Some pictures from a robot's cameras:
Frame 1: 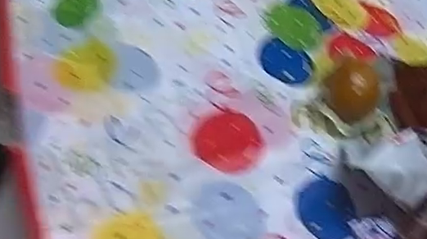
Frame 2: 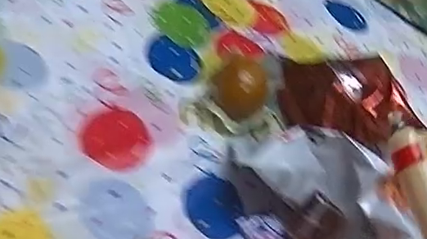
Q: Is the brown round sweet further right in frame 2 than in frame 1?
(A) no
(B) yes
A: (A) no
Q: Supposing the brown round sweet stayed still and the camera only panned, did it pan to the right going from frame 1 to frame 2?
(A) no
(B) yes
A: (B) yes
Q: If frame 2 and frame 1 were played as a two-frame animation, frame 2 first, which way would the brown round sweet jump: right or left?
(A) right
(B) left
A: (A) right
